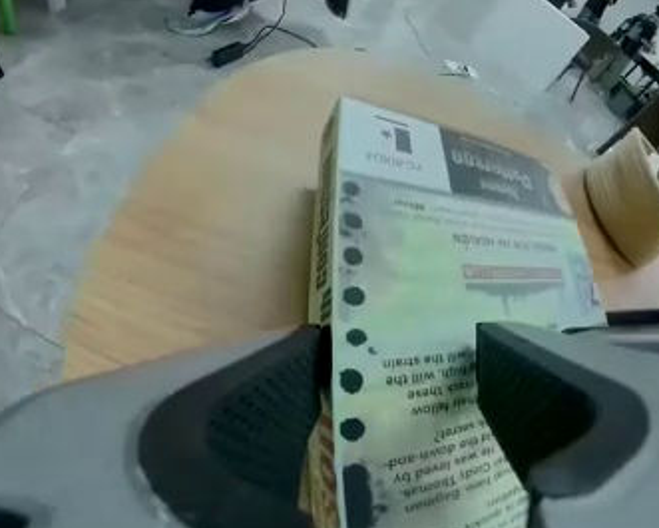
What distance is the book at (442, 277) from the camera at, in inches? About 4.3 in.
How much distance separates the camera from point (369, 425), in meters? About 0.100 m.
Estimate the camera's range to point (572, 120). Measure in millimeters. About 1617 mm.
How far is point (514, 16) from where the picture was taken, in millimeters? About 1239 mm.
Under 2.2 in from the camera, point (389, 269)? Nope.
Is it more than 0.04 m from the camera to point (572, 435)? Yep.
